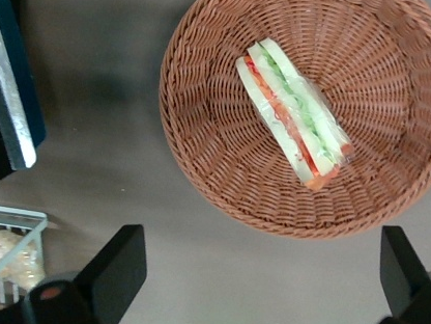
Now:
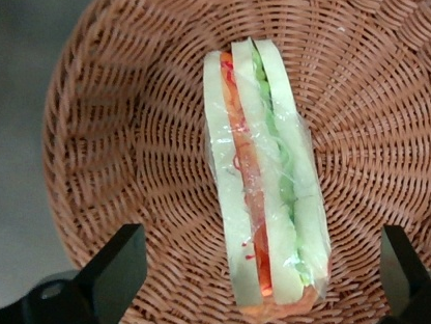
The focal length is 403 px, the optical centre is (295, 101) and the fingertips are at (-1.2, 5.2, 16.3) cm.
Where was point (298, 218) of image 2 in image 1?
[317, 131]
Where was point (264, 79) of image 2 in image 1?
[274, 63]
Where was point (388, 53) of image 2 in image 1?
[371, 27]
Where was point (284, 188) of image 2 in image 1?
[305, 119]
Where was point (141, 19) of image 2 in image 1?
[191, 58]
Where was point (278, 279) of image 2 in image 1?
[319, 165]
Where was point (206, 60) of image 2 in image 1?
[237, 65]
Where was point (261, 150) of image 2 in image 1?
[287, 104]
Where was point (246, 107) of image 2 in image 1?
[270, 84]
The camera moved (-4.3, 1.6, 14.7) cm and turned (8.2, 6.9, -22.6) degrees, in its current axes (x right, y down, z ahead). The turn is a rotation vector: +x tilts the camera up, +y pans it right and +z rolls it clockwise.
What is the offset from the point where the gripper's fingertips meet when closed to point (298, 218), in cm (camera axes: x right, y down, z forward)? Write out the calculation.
Same point in image 1: (317, 131)
Lens distortion: small
With the camera's turn undone = (317, 131) rotated by (-8.2, -6.9, 22.6) degrees = (245, 185)
Disparity in x = 245 - 298 = -53 px
Pixels from centre = 245 - 295 = -50 px
Depth = (focal length * move right - pixels from centre * move ahead) / disparity = (403 * (-4.3) - (-50) * 14.7) / (-53) = (-1732.9 - (-735)) / (-53) = -997.9 / (-53) = 18.8 cm
Right of the camera = (x - centre x) * depth / focal length = (298 - 295) * 18.8 / 403 = 0.1 cm
Down from the camera = (y - centre y) * depth / focal length = (218 - 101) * 18.8 / 403 = 5.5 cm
Offset = (right, down, depth) - fingertips = (0.1, 5.5, 18.8) - (-1.2, 5.2, 16.3) = (1.3, 0.3, 2.5) cm
Between the fingers? no
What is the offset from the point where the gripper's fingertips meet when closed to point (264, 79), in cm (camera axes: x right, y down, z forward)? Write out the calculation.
Same point in image 1: (274, 63)
Lens distortion: small
With the camera's turn undone = (274, 63) rotated by (-8.2, -6.9, 22.6) degrees = (231, 105)
Disparity in x = 231 - 264 = -33 px
Pixels from centre = 231 - 295 = -64 px
Depth = (focal length * move right - pixels from centre * move ahead) / disparity = (403 * (-4.3) - (-64) * 14.7) / (-33) = (-1732.9 - (-940.8)) / (-33) = -792.1 / (-33) = 24.0 cm
Right of the camera = (x - centre x) * depth / focal length = (264 - 295) * 24.0 / 403 = -1.8 cm
Down from the camera = (y - centre y) * depth / focal length = (79 - 101) * 24.0 / 403 = -1.3 cm
Offset = (right, down, depth) - fingertips = (-1.8, -1.3, 24.0) - (-1.2, 5.2, 16.3) = (-0.6, -6.5, 7.7) cm
Between the fingers? no
